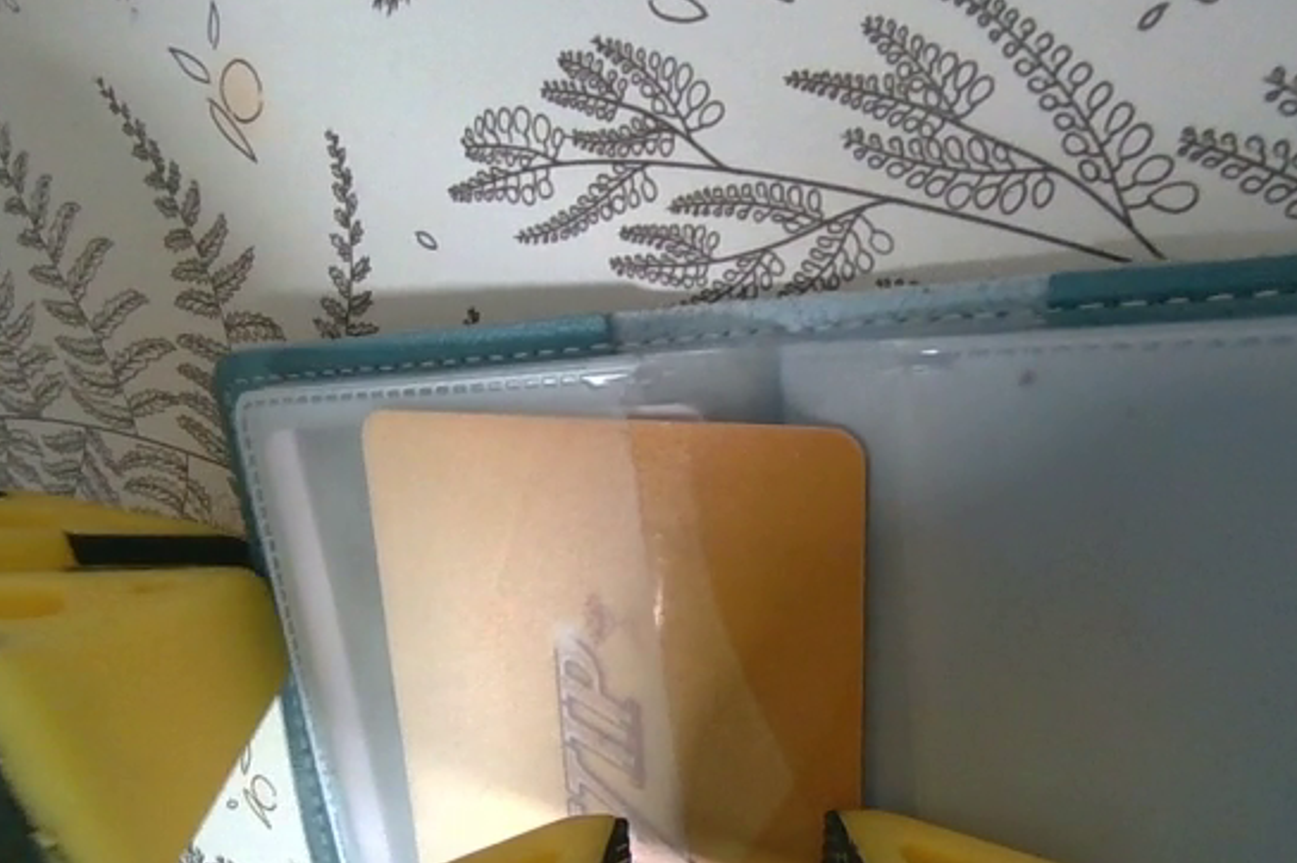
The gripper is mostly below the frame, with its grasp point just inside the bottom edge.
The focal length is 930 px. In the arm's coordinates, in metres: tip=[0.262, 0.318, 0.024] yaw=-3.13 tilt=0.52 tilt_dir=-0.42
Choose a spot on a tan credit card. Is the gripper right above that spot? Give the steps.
Tan credit card: pixel (618, 623)
Where the gripper would land: (741, 843)
Gap right in the picture ≈ -0.014 m
Gap up in the picture ≈ 0.022 m
Picture right, in the arm's axes = (cos(yaw), sin(yaw)) = (cos(-3.13), sin(-3.13)) = (-1.000, -0.012)
Picture up, in the arm's axes = (-sin(yaw), cos(yaw)) = (0.012, -1.000)
Move = gap right · picture right + gap up · picture up = -0.014 · (-1.000, -0.012) + 0.022 · (0.012, -1.000) = (0.014, -0.022) m
Target = tip + move = (0.262, 0.318) + (0.014, -0.022) = (0.276, 0.296) m
Distance to move = √(0.014² + (-0.022)²) = 0.026 m
Lined up (within 0.02 m)? 0.026 ≥ 0.02, so no
